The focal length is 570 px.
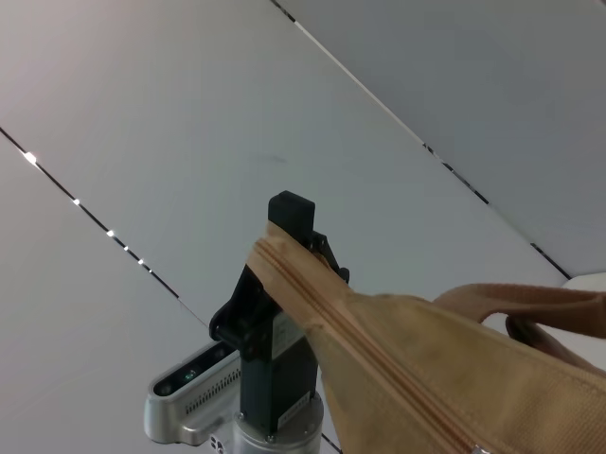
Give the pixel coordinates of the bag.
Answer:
(454, 351)

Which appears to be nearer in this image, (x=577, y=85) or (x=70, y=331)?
(x=577, y=85)

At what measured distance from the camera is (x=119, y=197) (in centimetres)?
76.5

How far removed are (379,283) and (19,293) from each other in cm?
47.0

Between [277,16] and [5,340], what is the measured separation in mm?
562

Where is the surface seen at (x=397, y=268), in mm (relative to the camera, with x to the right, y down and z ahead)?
(123, 55, 802)

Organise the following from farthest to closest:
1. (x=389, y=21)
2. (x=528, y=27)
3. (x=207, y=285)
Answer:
1. (x=207, y=285)
2. (x=389, y=21)
3. (x=528, y=27)

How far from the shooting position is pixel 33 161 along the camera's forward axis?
2.479 feet

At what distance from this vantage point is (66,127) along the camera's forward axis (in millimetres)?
766

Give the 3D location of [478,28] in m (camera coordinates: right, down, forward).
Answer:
(0.170, -0.201, 0.580)

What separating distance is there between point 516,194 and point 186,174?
43.9 cm

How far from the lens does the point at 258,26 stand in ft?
2.658

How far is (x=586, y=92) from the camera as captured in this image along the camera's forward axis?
0.540 metres

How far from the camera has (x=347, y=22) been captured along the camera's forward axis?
73.3 cm

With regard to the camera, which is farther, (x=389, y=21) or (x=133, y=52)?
(x=133, y=52)

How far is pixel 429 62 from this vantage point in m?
0.677

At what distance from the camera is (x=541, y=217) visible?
29.63 inches

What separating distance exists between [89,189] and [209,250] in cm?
17.6
